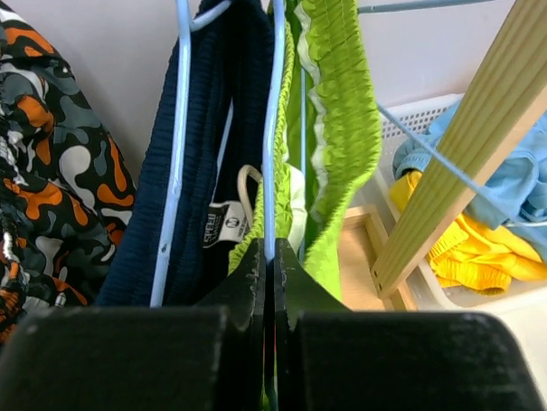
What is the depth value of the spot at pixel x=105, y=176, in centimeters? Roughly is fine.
38 cm.
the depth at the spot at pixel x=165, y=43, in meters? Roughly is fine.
0.42 m.
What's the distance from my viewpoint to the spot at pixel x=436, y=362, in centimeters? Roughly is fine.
3 cm.
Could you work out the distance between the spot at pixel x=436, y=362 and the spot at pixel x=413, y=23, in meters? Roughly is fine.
0.57 m.
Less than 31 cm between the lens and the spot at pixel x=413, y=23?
No.
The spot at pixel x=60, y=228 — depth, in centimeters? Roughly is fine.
28 cm.
